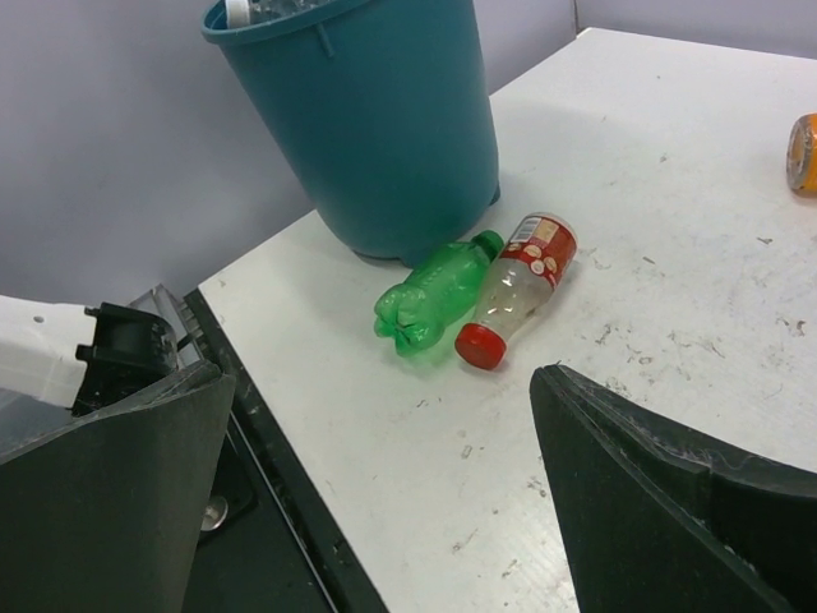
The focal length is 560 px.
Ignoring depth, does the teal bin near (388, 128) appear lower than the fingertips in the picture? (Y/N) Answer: N.
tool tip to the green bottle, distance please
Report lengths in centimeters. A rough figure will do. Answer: Around 33cm.
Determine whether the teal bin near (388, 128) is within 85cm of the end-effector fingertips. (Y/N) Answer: Y.
